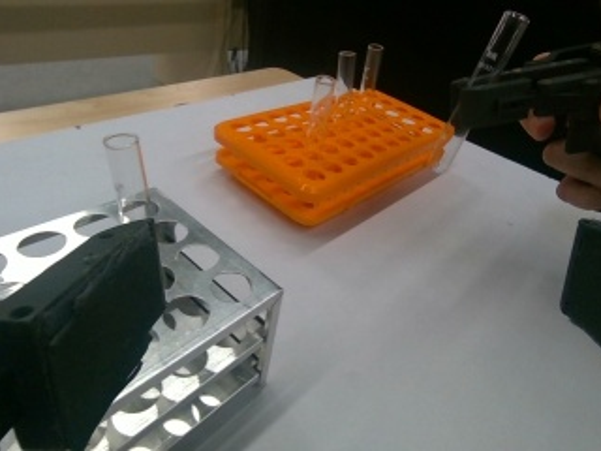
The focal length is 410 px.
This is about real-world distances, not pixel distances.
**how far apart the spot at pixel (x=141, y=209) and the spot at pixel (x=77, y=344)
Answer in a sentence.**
distance from the spot at pixel (x=141, y=209) to the spot at pixel (x=77, y=344) is roughly 157 mm

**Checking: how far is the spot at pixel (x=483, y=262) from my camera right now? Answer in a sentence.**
Seen from the camera, the spot at pixel (x=483, y=262) lies at a depth of 344 mm.

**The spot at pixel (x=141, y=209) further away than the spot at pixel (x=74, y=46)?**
Nope

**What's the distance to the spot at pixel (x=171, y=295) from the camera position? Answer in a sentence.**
The range from the camera to the spot at pixel (x=171, y=295) is 170 mm.

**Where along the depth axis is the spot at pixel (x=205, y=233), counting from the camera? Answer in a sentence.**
The distance from the camera to the spot at pixel (x=205, y=233) comes out to 207 mm.

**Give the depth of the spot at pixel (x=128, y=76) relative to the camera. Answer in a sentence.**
From the lens, the spot at pixel (x=128, y=76) is about 1654 mm away.

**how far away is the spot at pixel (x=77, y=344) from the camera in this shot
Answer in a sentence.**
The spot at pixel (x=77, y=344) sits 63 mm from the camera.

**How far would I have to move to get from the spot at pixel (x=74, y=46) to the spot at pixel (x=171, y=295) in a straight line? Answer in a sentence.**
The distance separating the spot at pixel (x=74, y=46) and the spot at pixel (x=171, y=295) is roughly 1624 mm.

